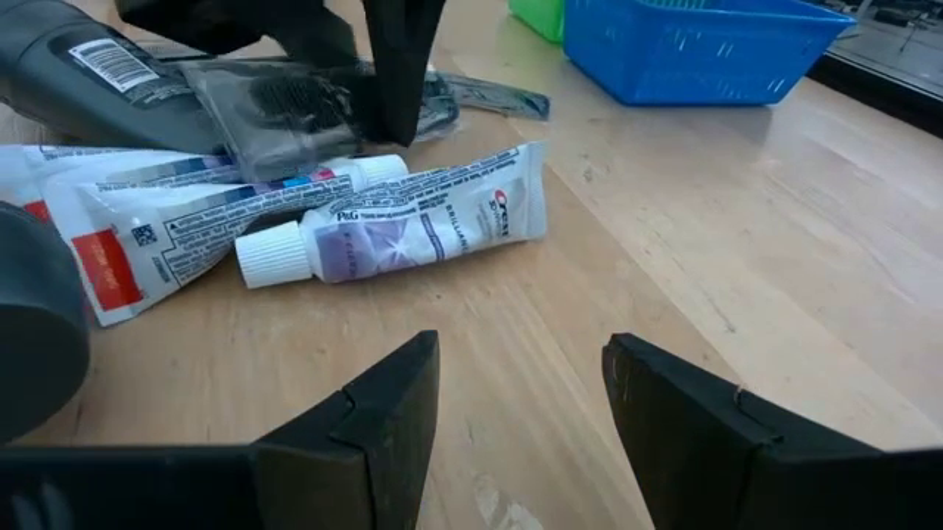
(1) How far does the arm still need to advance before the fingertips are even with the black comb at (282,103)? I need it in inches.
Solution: About 3.0 inches.
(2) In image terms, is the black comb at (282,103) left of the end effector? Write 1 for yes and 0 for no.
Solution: 1
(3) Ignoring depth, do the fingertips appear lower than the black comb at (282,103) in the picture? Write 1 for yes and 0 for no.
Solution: 1.
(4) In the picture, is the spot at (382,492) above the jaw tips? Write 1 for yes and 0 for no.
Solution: 0.
